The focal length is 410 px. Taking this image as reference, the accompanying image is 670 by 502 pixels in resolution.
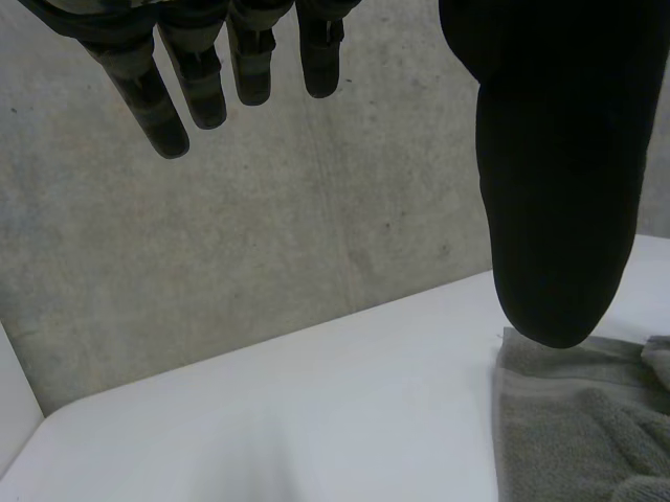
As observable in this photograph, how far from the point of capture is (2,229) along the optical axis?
624 mm

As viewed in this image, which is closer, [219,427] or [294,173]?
[219,427]

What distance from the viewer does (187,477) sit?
0.457 meters

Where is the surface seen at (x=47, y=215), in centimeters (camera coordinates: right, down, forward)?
(-45.1, -6.0, 63.7)

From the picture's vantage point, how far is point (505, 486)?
13.97 inches

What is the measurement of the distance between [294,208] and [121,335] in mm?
369

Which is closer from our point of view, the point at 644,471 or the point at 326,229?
the point at 644,471

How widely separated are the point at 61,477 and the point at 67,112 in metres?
0.509

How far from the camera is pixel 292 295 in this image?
77.0 centimetres

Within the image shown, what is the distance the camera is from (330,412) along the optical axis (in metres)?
0.523

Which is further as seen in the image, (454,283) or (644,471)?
(454,283)

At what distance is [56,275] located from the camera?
65.6 cm

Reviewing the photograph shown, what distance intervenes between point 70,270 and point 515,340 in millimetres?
678

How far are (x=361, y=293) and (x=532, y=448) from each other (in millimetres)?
459

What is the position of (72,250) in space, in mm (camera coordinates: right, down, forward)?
(-423, -6, 656)

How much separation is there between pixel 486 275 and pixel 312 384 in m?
0.451

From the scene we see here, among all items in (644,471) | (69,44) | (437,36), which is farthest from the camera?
(437,36)

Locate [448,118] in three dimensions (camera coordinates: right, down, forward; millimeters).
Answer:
(217, -262, 789)

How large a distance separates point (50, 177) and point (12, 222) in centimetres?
9.1

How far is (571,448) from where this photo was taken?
0.371m

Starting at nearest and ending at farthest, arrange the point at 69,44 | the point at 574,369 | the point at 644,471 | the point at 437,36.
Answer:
the point at 644,471 → the point at 574,369 → the point at 69,44 → the point at 437,36

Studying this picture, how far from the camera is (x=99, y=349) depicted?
2.281 ft

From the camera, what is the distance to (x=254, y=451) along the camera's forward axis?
47.9 cm
